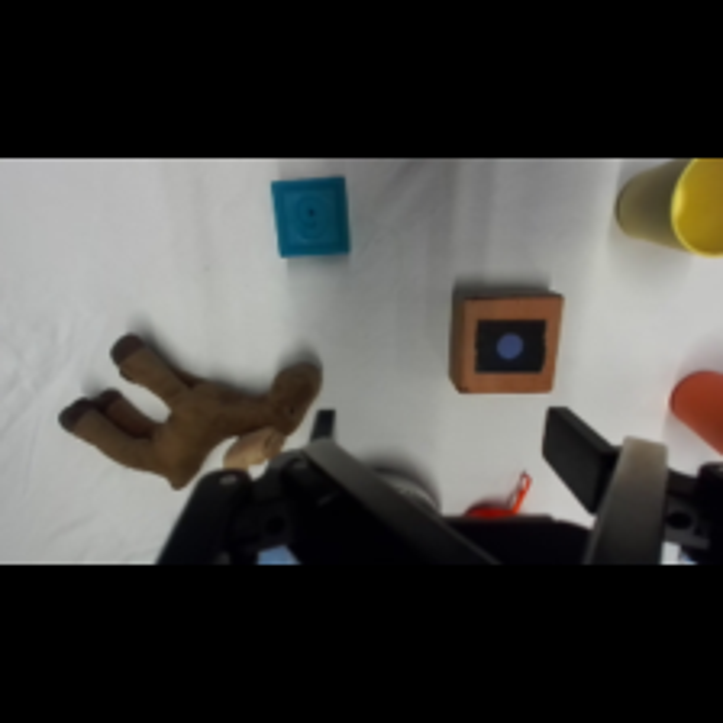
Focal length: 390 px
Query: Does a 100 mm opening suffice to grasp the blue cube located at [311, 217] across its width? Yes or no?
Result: yes
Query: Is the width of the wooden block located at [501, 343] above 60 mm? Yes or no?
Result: yes
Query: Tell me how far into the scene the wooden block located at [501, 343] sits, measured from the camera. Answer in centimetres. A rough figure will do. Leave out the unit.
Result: 34
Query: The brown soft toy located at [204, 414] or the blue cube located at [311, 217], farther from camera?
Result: brown soft toy
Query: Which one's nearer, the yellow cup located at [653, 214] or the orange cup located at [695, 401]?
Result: yellow cup
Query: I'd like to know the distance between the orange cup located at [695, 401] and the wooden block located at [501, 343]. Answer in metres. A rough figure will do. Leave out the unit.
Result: 0.20
